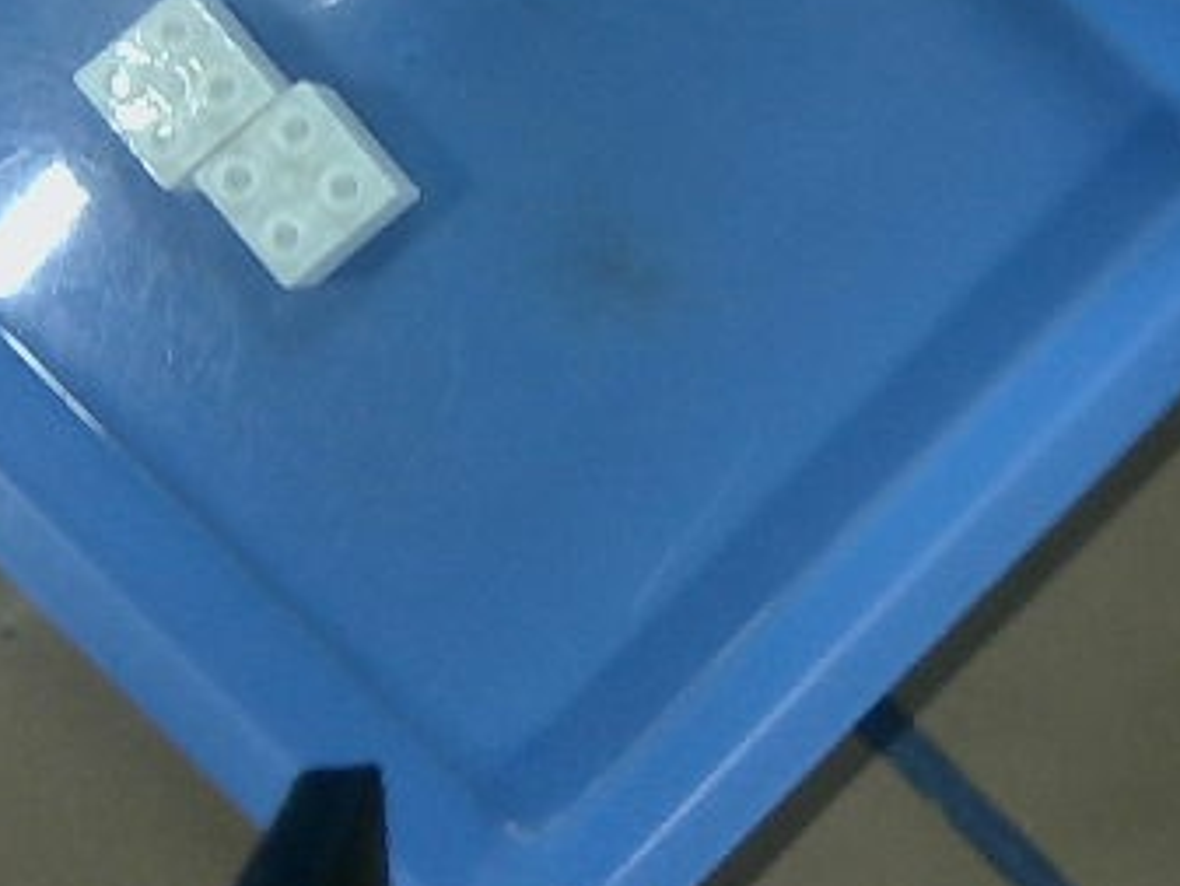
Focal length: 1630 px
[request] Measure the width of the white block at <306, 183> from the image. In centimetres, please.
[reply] 3.4 centimetres
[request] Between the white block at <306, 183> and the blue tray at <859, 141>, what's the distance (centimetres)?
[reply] 11.9 centimetres
